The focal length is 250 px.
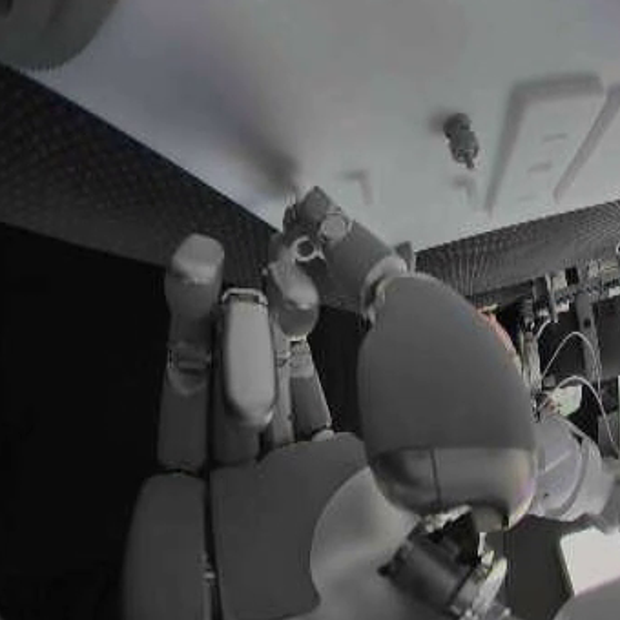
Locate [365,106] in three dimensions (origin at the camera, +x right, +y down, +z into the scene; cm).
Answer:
(2.2, -6.9, 8.9)

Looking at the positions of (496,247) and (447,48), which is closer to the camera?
(447,48)

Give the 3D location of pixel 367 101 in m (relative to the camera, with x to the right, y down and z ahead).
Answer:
(0.023, -0.070, 0.086)

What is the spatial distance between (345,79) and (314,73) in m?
0.012

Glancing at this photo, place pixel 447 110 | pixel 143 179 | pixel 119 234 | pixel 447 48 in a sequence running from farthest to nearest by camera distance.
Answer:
pixel 119 234 → pixel 143 179 → pixel 447 110 → pixel 447 48

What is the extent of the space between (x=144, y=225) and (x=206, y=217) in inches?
2.00

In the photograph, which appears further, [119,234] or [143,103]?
[119,234]

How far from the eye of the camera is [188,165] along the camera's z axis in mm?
111

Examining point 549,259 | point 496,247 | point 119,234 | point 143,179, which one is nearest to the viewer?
point 143,179

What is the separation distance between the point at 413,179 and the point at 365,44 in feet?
0.284

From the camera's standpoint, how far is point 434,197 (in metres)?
0.154

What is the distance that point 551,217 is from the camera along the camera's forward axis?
0.180 m

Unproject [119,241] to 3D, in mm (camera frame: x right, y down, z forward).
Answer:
(-163, -44, 171)

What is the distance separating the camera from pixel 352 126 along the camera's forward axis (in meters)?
0.099

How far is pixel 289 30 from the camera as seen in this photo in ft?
0.193

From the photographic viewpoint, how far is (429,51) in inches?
2.47

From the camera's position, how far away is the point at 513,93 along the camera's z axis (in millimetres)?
69

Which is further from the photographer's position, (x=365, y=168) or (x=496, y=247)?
(x=496, y=247)

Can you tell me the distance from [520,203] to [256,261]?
253 mm

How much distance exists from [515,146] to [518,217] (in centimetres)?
12.5

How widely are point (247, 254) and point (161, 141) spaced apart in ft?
0.451

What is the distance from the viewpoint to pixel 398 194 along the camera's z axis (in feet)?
0.497

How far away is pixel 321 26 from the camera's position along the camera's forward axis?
0.058 meters
